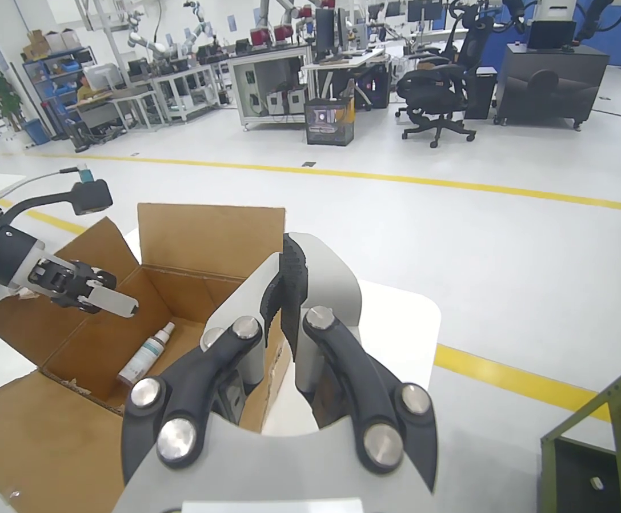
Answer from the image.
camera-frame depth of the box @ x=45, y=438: 0.248 m
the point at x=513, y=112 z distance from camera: 2.842 m
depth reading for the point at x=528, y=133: 2.701 m
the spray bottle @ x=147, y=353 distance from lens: 0.491 m
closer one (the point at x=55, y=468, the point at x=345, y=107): The point at x=55, y=468
